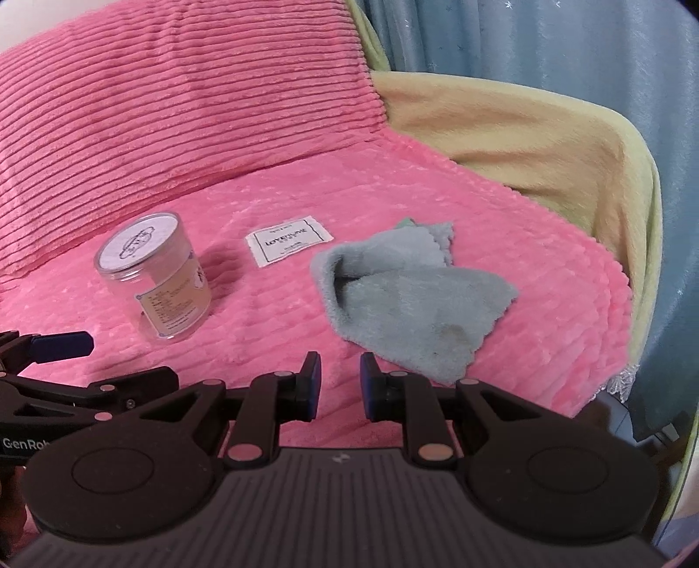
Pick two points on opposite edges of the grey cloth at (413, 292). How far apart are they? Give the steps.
Real span ≈ 12.8 cm
Edges: (341, 244), (483, 339)
Apparent span = √((483 − 341)² + (339 − 244)²) = 171 px
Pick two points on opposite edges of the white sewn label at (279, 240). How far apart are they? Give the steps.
Real span ≈ 8.4 cm
Edges: (250, 252), (321, 225)
Apparent span = √((321 − 250)² + (252 − 225)²) = 76 px
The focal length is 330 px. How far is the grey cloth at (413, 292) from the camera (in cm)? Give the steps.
Depth = focal length × real span / apparent span = 330 × 12.8 / 171 = 24.7 cm
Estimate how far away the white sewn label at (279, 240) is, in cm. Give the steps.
Depth = focal length × real span / apparent span = 330 × 8.4 / 76 = 36.5 cm
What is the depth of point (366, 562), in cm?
3.2
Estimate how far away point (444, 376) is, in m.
0.200
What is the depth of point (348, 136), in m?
0.581
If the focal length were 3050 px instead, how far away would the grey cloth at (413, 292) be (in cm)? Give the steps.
Depth = focal length × real span / apparent span = 3050 × 12.8 / 171 = 228.3 cm
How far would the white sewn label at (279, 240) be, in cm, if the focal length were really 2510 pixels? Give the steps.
Depth = focal length × real span / apparent span = 2510 × 8.4 / 76 = 277.4 cm
